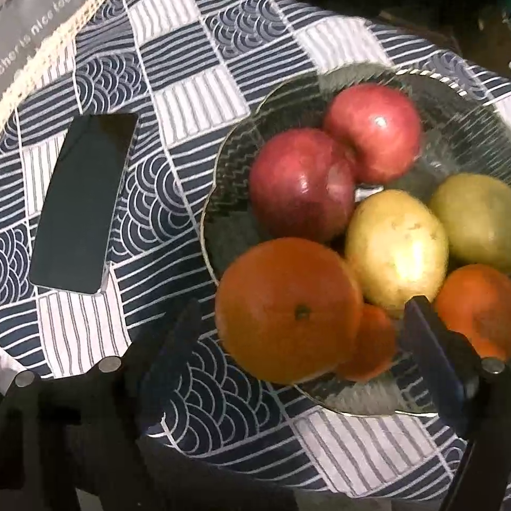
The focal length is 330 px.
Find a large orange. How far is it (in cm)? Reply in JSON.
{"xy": [289, 308], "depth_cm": 11.9}
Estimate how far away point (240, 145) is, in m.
0.216
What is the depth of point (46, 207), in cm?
20.9
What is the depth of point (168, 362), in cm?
7.8
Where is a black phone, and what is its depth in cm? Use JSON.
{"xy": [83, 215], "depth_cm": 21.1}
